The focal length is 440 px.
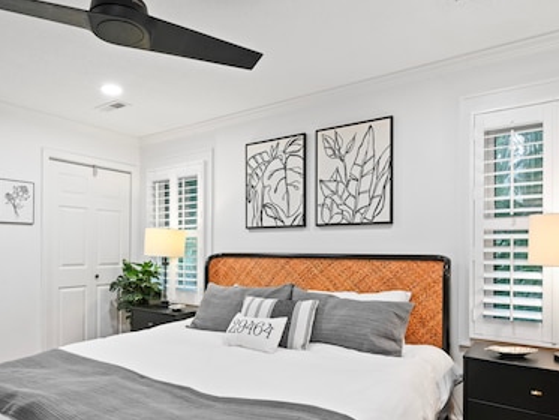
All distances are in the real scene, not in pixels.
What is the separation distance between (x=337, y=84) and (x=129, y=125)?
2.30 metres

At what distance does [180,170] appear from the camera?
4720 mm

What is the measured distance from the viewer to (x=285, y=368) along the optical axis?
2312 mm

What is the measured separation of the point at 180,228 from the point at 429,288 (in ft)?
8.81

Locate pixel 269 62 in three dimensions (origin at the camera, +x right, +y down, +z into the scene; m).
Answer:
(-0.08, -1.02, 3.11)

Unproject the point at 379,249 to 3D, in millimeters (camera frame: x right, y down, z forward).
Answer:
(763, 312, 3385)

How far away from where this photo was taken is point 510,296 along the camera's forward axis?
2796 mm

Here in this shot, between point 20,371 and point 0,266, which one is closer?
point 20,371

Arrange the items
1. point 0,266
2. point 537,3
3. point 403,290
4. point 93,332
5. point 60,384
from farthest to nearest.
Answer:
point 93,332, point 0,266, point 403,290, point 537,3, point 60,384

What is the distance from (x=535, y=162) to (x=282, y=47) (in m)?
1.75

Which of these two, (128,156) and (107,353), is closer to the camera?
(107,353)

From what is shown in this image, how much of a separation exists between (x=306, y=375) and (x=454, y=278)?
143cm

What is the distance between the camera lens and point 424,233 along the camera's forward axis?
320cm

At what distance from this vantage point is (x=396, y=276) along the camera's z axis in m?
3.19

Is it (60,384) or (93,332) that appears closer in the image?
(60,384)

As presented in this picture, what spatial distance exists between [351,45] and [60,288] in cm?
352

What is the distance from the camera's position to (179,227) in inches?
186

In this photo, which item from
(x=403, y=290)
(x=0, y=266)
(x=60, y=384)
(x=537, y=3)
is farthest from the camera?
(x=0, y=266)

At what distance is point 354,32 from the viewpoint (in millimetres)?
2718

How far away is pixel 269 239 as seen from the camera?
158 inches

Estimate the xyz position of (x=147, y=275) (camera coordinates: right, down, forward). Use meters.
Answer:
(-1.40, 0.70, 4.56)

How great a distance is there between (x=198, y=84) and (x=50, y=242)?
2191 millimetres

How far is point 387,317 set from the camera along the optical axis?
8.95ft
